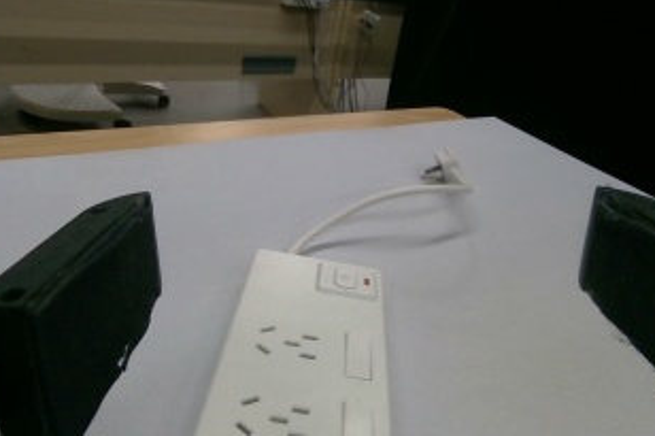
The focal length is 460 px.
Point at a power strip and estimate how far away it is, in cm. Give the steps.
Position in the image: (300, 373)
Edges: (226, 342), (383, 342)
Span in pixels = 383 - 226 = 157 px
Physical span: about 8.5 cm
Distance from the camera = focal length * physical span / span in pixels = 460 * 8.5 / 157 = 24.9 cm
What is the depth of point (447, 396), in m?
0.260
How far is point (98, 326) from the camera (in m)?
0.071
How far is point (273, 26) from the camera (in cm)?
154.0
